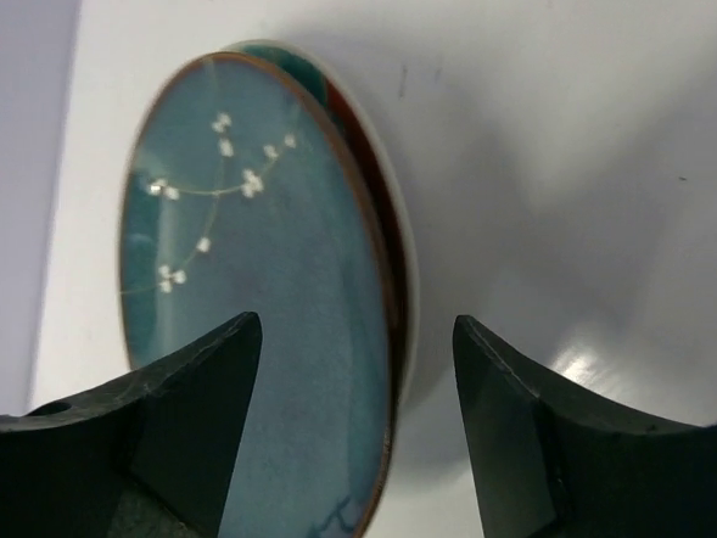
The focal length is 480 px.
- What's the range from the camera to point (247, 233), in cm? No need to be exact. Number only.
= 20
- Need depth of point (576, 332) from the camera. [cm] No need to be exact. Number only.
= 15
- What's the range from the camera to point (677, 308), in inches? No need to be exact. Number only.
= 5
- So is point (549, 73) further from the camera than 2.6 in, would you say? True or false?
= true
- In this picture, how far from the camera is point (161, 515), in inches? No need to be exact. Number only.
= 3
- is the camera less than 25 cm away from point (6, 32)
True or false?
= false
